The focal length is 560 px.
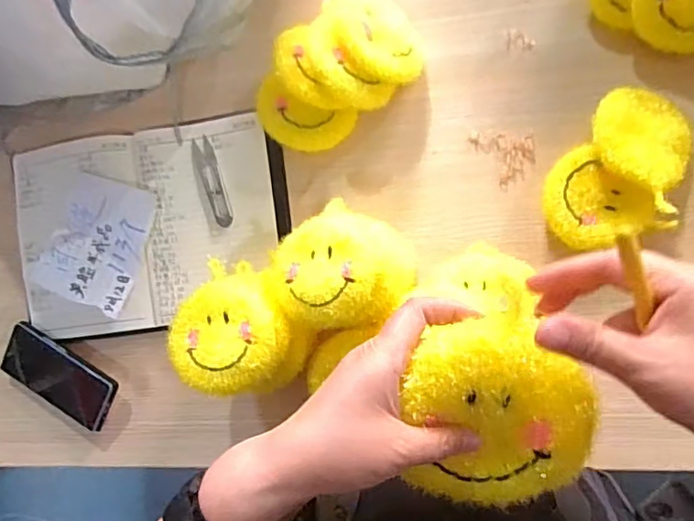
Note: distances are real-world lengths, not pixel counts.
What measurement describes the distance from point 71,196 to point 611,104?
639 mm

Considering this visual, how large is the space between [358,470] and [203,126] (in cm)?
56.6

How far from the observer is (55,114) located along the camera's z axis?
753 millimetres

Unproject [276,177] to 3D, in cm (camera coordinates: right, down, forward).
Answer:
(-8.8, -9.9, 71.9)

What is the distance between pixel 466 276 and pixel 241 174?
0.307 m

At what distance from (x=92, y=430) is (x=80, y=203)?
0.956 feet

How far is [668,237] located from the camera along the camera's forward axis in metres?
0.651

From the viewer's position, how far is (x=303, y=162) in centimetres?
71.4

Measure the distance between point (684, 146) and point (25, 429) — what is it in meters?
0.869

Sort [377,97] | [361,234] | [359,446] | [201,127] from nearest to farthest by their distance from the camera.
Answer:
[359,446] < [361,234] < [377,97] < [201,127]

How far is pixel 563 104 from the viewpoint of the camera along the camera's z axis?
70.1 centimetres

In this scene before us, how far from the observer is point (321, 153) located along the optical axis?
0.711 metres

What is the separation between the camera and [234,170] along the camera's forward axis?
2.382ft

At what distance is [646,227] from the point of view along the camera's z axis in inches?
24.96

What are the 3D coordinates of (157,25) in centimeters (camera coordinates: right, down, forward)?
(-18.4, -22.3, 57.6)

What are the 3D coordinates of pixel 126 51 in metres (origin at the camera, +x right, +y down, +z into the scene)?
(-0.212, -0.196, 0.567)

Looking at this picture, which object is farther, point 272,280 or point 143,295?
point 143,295

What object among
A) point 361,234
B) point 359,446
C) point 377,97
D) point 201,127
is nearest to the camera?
point 359,446

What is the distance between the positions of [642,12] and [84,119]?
0.664 metres

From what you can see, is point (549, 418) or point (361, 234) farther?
point (361, 234)

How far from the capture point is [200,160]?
0.732 metres

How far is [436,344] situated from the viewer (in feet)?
0.980

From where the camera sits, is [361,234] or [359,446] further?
[361,234]
